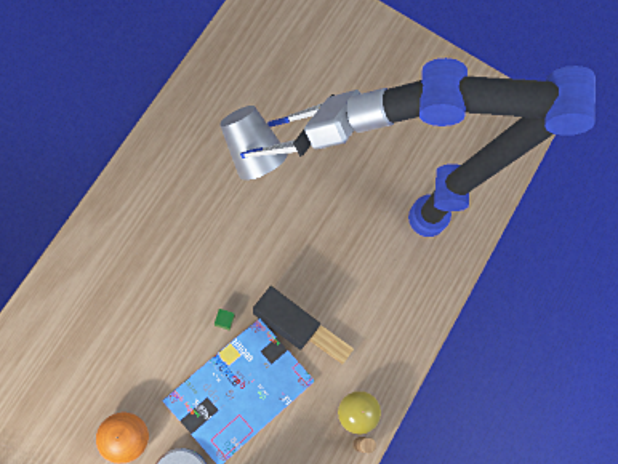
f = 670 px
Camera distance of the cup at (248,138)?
36.6 in
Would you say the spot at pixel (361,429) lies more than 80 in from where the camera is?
no
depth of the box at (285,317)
41.9 in
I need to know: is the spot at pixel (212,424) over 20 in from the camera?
yes
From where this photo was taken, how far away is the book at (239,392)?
42.1 in
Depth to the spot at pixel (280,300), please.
42.2 in
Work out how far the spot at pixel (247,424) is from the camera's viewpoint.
41.6 in
